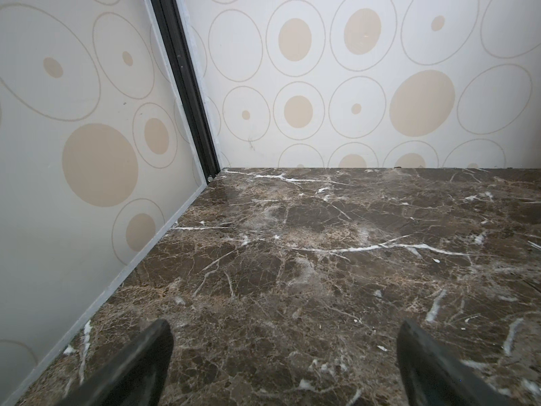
Question: What's the range from the camera to the spot at pixel (378, 238)? In cm, please.
Answer: 28

Question: Which object, the spot at pixel (120, 98) or the spot at pixel (407, 156), has more distance to the camera?
Answer: spot at pixel (407, 156)

Question: Please estimate how far the spot at pixel (460, 323) lies from the spot at pixel (378, 238). In cm, please.
Answer: 11

